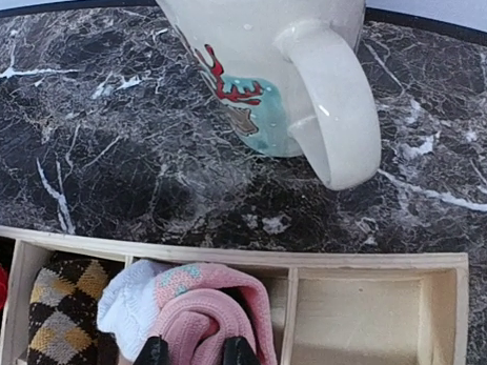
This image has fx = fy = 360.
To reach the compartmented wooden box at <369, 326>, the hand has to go right.
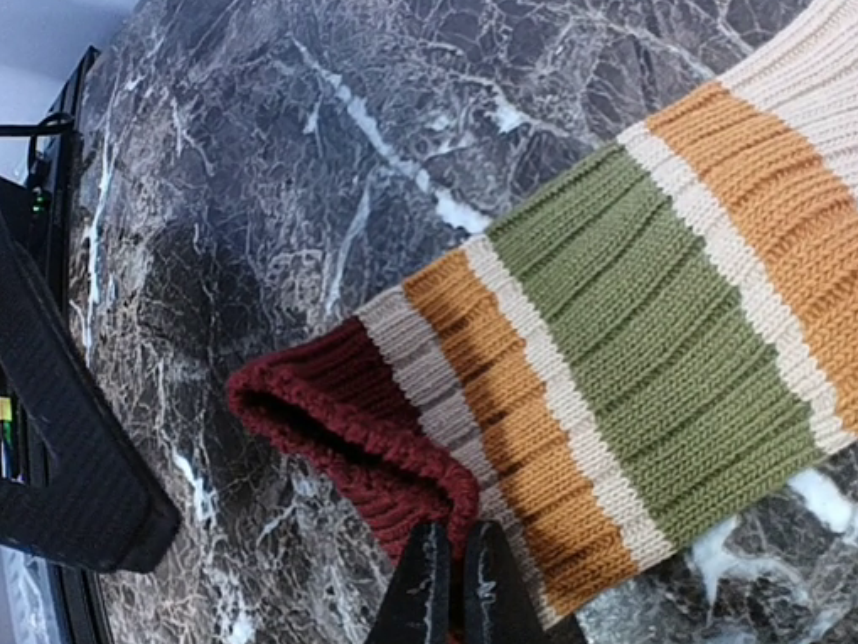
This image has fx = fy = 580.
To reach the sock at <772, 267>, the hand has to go right.
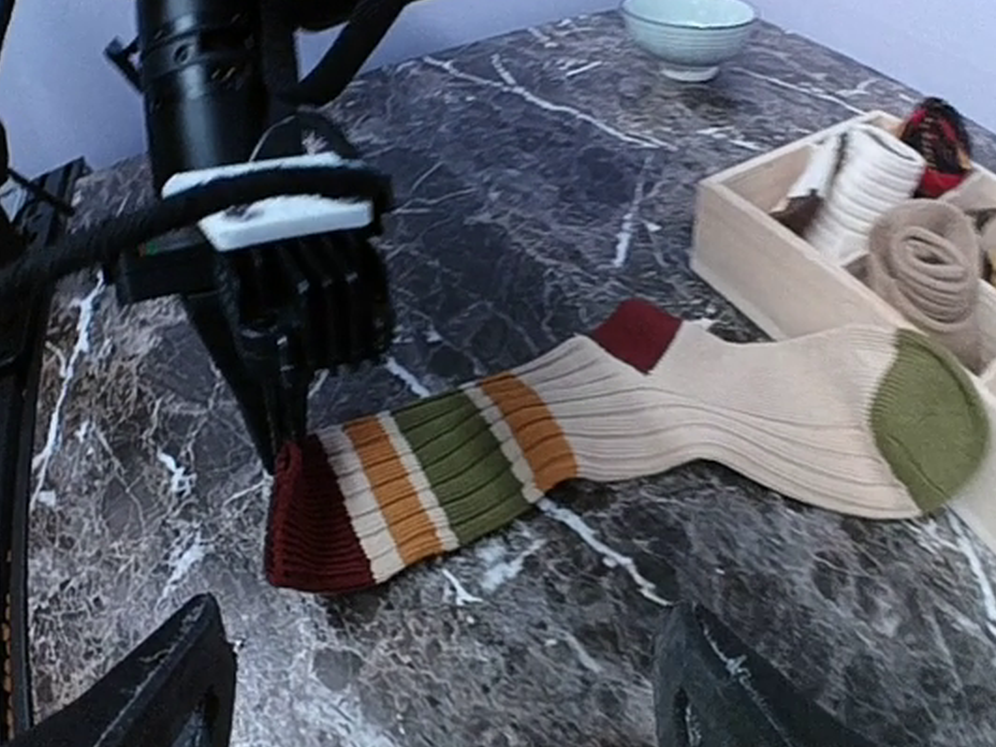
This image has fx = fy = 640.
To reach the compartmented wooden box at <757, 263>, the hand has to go right.
